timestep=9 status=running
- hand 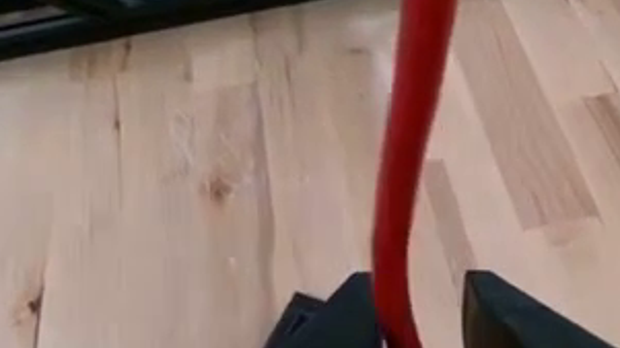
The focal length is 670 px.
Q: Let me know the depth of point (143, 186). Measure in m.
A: Approximately 0.413 meters.
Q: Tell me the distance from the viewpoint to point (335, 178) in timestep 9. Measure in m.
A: Approximately 0.394 meters.
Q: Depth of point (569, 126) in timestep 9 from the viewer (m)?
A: Approximately 0.389 meters.
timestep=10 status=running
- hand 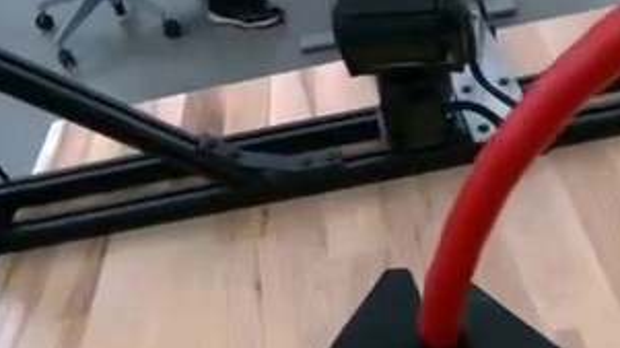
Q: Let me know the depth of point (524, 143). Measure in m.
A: Approximately 0.070 meters.
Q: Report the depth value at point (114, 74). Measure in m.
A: Approximately 2.440 meters.
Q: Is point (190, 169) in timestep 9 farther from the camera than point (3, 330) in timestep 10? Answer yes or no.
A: No.
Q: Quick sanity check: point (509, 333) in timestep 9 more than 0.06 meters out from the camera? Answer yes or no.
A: Yes.
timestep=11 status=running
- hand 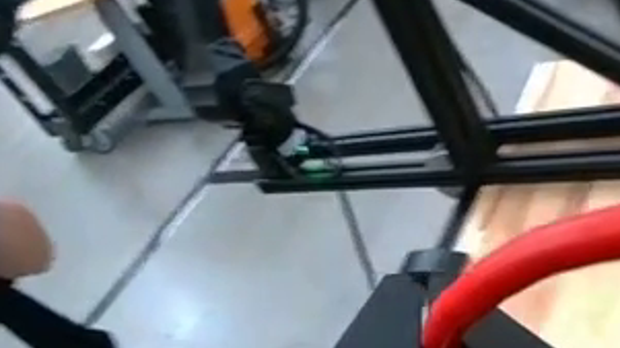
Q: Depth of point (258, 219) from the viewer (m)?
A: Approximately 2.357 meters.
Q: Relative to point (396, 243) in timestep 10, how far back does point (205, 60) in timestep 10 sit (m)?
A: Approximately 1.905 meters.
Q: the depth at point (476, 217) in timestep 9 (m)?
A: Approximately 0.363 meters.
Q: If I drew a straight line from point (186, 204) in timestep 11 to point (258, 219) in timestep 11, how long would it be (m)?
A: Approximately 0.475 meters.
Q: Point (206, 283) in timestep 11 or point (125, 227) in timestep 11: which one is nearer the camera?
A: Point (206, 283) in timestep 11.
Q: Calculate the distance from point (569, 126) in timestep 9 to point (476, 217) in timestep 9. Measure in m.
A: Approximately 0.086 meters.
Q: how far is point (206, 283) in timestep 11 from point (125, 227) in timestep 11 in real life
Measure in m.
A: Approximately 0.739 meters.
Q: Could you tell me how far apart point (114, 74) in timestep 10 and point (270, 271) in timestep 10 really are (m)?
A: Approximately 2.111 meters.
